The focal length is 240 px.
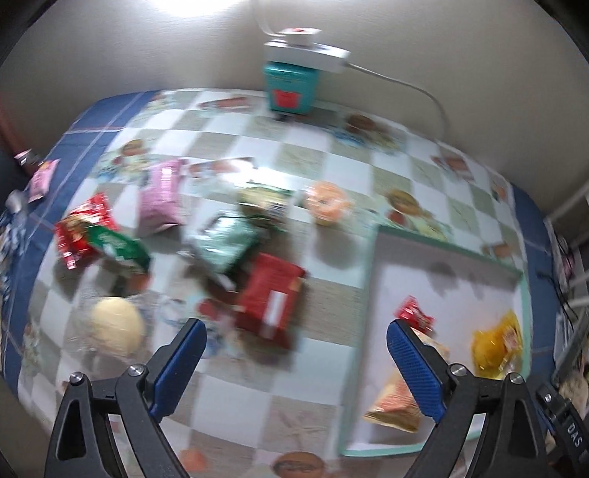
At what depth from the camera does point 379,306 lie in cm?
22.1

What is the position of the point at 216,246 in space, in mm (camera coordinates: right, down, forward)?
(-71, 7, 208)

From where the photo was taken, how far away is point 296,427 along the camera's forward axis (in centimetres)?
16.4

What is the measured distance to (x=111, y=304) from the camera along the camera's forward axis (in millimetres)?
161

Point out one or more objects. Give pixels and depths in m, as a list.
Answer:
- pink packet (162, 196): 0.222 m
- green packet (222, 238): 0.214 m
- orange jelly cup (328, 202): 0.231 m
- red packet (271, 299): 0.192 m
- pale round bun (113, 328): 0.150 m
- teal box (288, 84): 0.298 m

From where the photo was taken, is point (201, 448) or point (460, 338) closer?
point (201, 448)

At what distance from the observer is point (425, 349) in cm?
7.5

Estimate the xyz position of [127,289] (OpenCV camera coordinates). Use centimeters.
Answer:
(-18.1, 5.1, 20.4)

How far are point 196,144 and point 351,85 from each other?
0.910 feet

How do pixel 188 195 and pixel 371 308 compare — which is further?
pixel 188 195

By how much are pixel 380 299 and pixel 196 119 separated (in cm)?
37.9

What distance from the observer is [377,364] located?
19.4 cm

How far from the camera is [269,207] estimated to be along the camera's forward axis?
22.2 centimetres

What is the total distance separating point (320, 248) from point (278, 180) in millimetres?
99

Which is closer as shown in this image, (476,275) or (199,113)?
(476,275)

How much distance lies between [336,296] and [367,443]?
15.9 cm

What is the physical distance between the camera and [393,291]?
0.752ft

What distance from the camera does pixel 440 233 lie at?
0.895 ft
